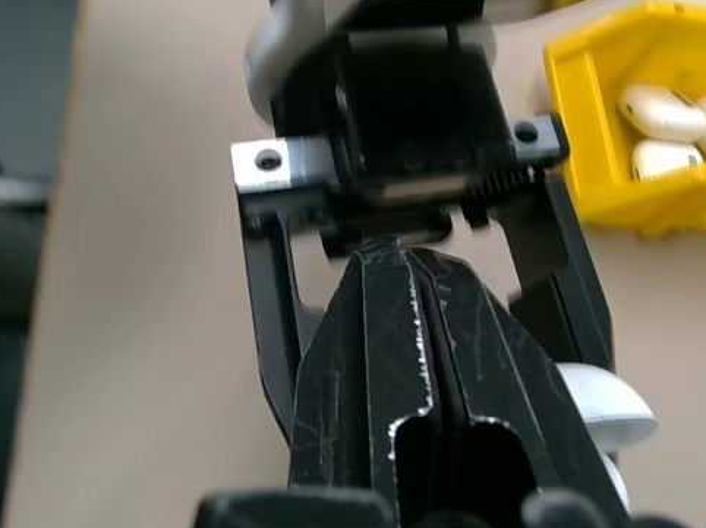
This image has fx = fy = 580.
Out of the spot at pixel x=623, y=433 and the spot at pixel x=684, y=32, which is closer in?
The closer one is the spot at pixel x=623, y=433.
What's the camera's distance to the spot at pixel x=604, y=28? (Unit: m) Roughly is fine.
Estimated at 0.31 m.
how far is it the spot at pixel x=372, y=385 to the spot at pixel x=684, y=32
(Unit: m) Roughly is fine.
About 0.35 m.
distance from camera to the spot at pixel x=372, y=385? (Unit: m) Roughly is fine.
0.06 m from the camera.
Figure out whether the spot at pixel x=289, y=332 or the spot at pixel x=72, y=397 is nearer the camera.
The spot at pixel x=289, y=332 is in front.
